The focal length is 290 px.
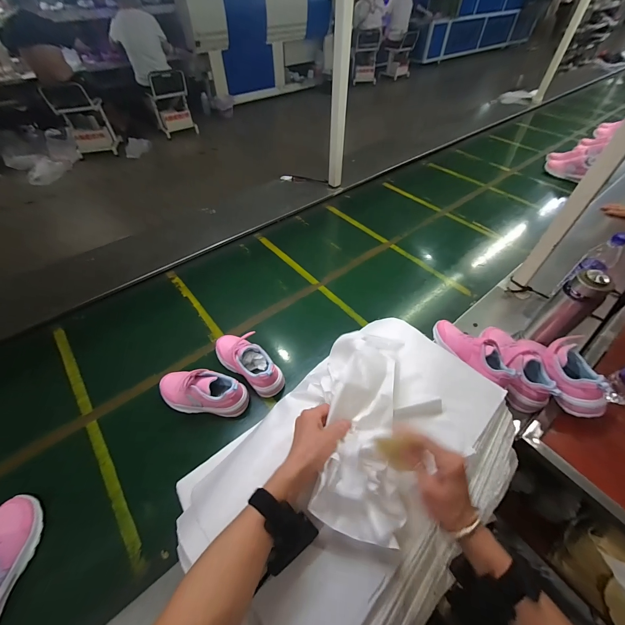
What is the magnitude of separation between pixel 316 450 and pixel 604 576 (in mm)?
697

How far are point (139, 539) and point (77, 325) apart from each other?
62.9 centimetres

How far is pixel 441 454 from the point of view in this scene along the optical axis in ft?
1.177

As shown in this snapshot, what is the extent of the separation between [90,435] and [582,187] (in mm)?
1245

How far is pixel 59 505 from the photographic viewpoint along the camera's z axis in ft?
1.988

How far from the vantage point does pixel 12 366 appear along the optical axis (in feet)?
2.779

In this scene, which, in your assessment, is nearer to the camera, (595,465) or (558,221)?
(595,465)

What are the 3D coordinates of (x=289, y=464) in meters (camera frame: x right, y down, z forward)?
(-0.030, 0.198, 0.379)

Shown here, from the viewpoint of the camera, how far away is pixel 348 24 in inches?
35.17

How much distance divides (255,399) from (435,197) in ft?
4.409

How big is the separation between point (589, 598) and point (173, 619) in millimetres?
880

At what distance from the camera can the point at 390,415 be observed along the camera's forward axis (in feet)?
1.534

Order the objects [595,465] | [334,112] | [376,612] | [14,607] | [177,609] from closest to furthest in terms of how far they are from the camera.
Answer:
1. [177,609]
2. [376,612]
3. [14,607]
4. [595,465]
5. [334,112]

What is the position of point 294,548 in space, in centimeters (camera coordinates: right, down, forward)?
(-2.2, 29.5, 36.5)

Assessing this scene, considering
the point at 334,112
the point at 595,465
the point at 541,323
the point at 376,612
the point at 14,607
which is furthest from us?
the point at 334,112

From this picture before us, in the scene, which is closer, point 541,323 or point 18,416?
point 541,323

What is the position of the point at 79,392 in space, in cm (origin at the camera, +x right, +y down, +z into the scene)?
(-57.7, 19.8, 72.1)

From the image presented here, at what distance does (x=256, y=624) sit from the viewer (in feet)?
1.087

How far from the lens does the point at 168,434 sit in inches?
25.84

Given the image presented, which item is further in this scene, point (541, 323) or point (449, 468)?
point (541, 323)

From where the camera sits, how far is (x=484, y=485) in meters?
0.450

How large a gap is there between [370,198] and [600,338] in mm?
1135

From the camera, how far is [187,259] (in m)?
1.050
